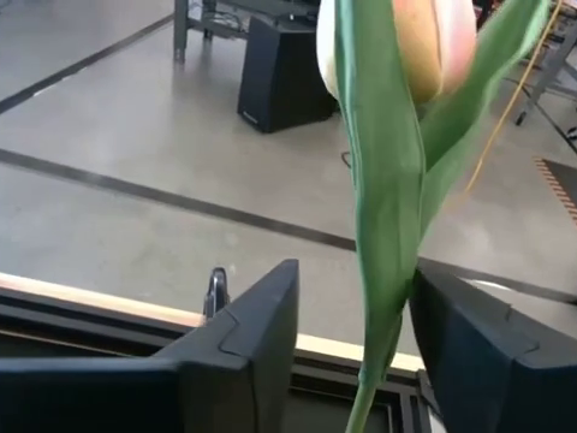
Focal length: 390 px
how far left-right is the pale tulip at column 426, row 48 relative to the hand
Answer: Right by 10 millimetres.
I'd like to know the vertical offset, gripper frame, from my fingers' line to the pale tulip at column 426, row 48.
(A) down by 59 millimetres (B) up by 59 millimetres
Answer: B
